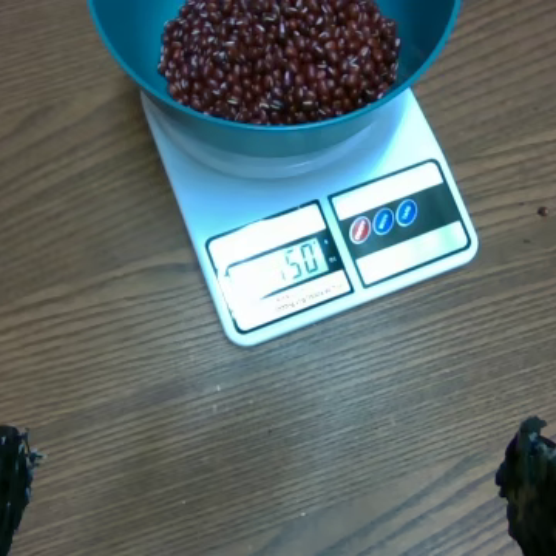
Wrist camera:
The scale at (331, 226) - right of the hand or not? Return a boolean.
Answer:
True
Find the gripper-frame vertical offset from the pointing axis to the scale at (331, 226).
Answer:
Down by 2.5 cm.
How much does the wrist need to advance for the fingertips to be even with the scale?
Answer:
Approx. 19.4 cm.
